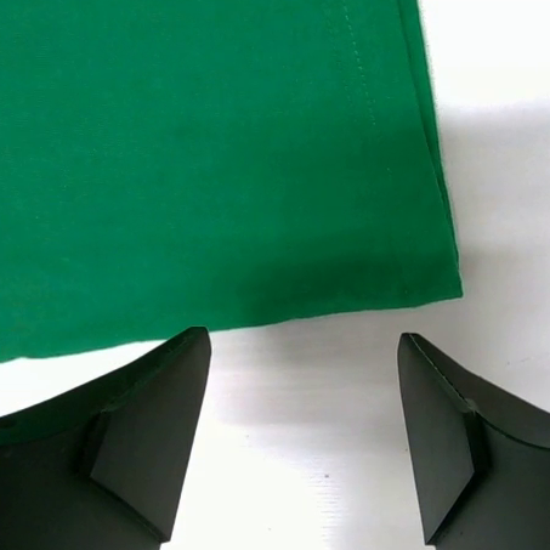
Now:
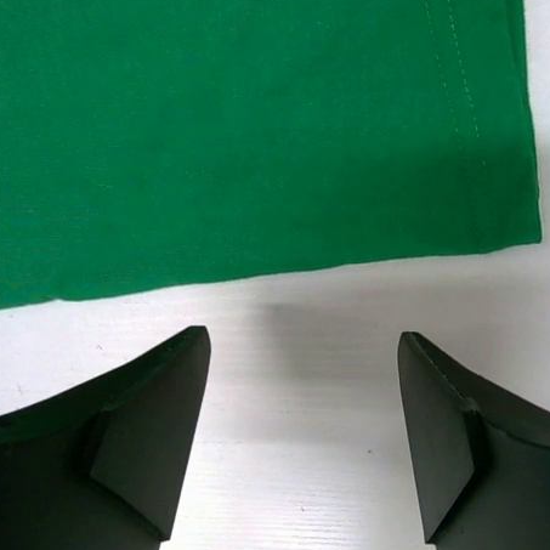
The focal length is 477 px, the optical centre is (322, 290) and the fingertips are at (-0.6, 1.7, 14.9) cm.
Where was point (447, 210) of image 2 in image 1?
[378, 273]
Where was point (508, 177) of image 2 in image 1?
[429, 244]
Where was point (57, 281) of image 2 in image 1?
[21, 341]
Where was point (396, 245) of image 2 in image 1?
[336, 302]
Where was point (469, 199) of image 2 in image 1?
[397, 263]
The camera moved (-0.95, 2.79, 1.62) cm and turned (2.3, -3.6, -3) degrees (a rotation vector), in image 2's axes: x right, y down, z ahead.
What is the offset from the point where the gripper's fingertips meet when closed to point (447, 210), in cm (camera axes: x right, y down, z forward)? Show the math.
Match in image 1: (378, 273)
Lens distortion: small
Without the rotation = (378, 273) rotated by (-2.3, 3.6, 3) degrees = (409, 296)
Shift in y = 296 - 210 = 86 px
Pixels from centre = 296 - 290 = 6 px
Depth = (focal length × move down - pixels from centre × move ahead) / shift = (477 × 2.79 - 6 × 1.62) / 86 = (1330.83 - 9.72) / 86 = 1321.11 / 86 = 15.4 cm
Right of the camera = (x - centre x) × depth / focal length = (447 - 322) × 15.4 / 477 = 4.0 cm
Down from the camera = (y - centre y) × depth / focal length = (210 - 290) × 15.4 / 477 = -2.6 cm
From the fingertips = (right, down, depth) - fingertips = (4.0, -2.6, 15.4) - (-0.6, 1.7, 14.9) = (4.6, -4.3, 0.5) cm
Between the fingers? no
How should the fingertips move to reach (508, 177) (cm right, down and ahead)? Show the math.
Match in image 1: (429, 244)
Lens distortion: small
Without the rotation = (429, 244) rotated by (-2.3, 3.6, 3) degrees = (462, 269)
Shift in y = 269 - 177 = 92 px
Pixels from centre = 269 - 290 = -21 px
Depth = (focal length × move down - pixels from centre × move ahead) / shift = (477 × 2.79 - (-21) × 1.62) / 92 = (1330.83 - (-34.02)) / 92 = 1364.85 / 92 = 14.8 cm
Right of the camera = (x - centre x) × depth / focal length = (508 - 322) × 14.8 / 477 = 5.8 cm
Down from the camera = (y - centre y) × depth / focal length = (177 - 290) × 14.8 / 477 = -3.5 cm
From the fingertips = (right, down, depth) - fingertips = (5.8, -3.5, 14.8) - (-0.6, 1.7, 14.9) = (6.4, -5.2, -0.1) cm
Between the fingers? no
